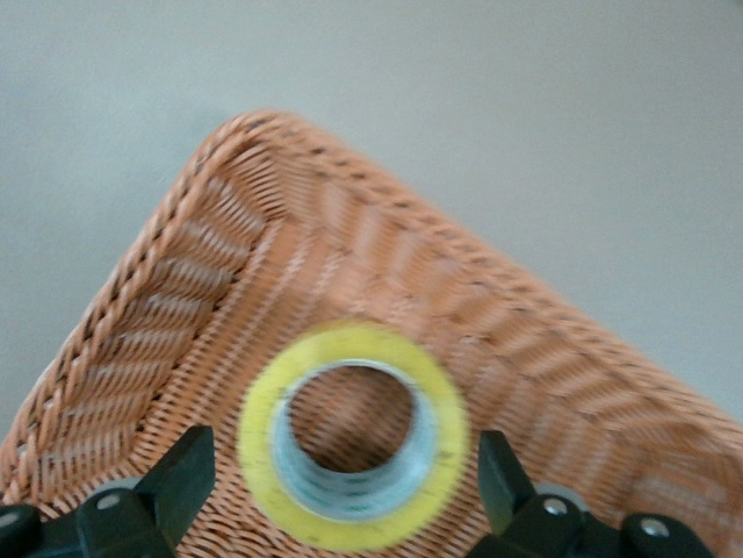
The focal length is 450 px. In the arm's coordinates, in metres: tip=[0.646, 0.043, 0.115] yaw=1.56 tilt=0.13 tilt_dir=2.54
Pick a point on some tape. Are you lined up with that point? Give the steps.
Tape: pixel (254, 435)
Spot straight below the gripper: (345, 391)
Offset right in the image ≈ -0.044 m
Offset up in the image ≈ -0.009 m
Image right, in the arm's axes = (cos(yaw), sin(yaw)) = (cos(1.56), sin(1.56)) = (0.011, 1.000)
Image up, in the arm's axes = (-sin(yaw), cos(yaw)) = (-1.000, 0.011)
Move = offset right × image right + offset up × image up = -0.044 × (0.011, 1.000) + (-0.009) × (-1.000, 0.011) = (0.009, -0.044) m
Goal = tip + move = (0.646, 0.043) + (0.009, -0.044) = (0.655, -0.001) m
Distance to move = √(0.009² + (-0.044)²) = 0.045 m
Lined up (within 0.02 m)? 0.045 ≥ 0.02, so no
